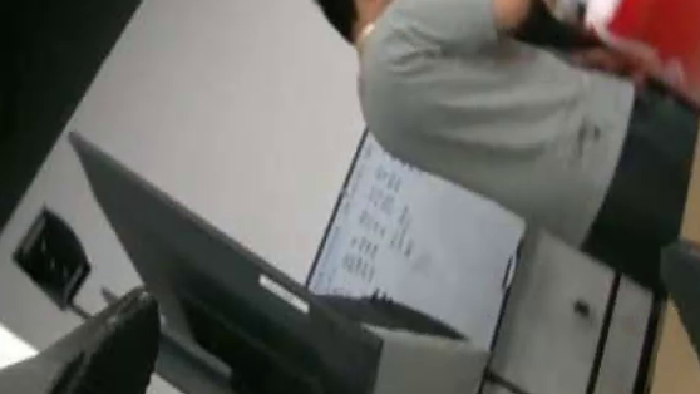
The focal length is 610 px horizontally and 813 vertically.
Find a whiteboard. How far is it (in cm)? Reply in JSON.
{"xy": [413, 239], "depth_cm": 324.8}
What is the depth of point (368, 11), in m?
1.688
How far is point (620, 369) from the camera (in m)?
3.399
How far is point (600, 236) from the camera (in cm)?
148.5
